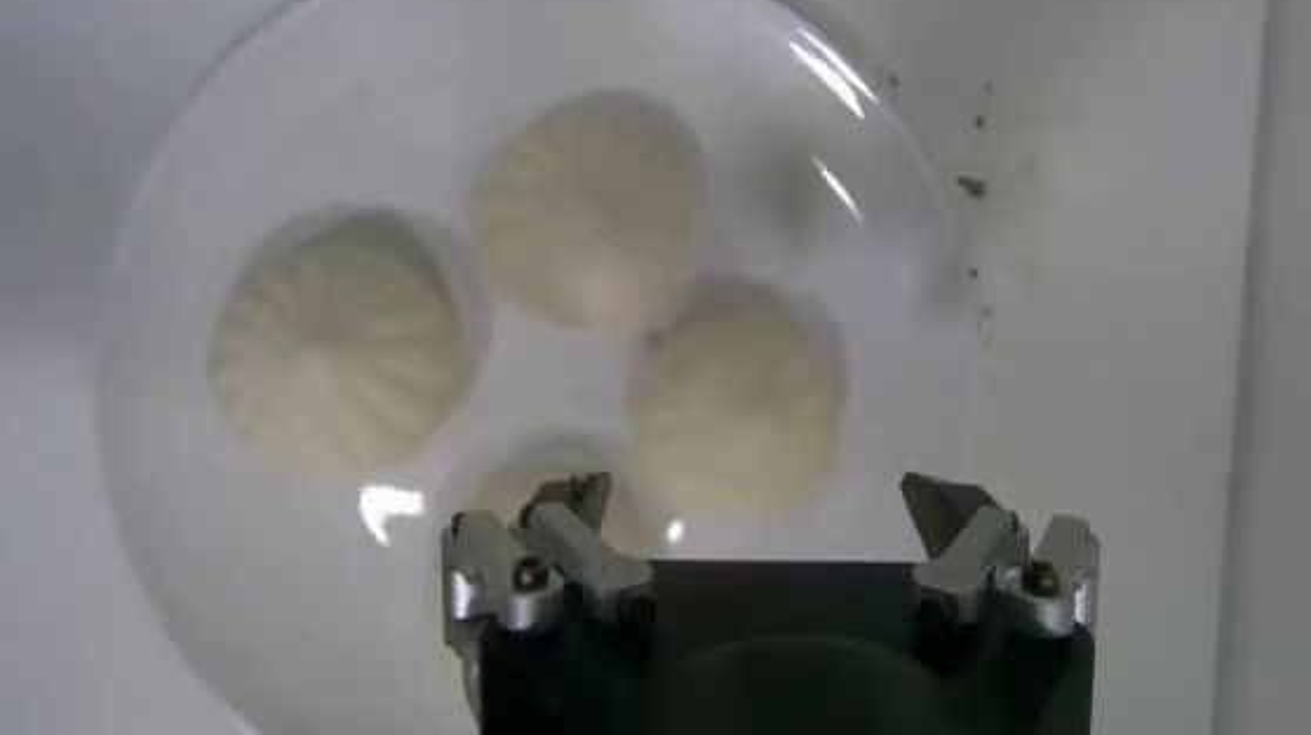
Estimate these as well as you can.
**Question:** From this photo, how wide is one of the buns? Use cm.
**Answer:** Probably around 8.9cm.

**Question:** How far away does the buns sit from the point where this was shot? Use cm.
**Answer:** It's about 30.1cm away.

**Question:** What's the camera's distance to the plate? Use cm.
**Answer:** 26.9cm from the camera.

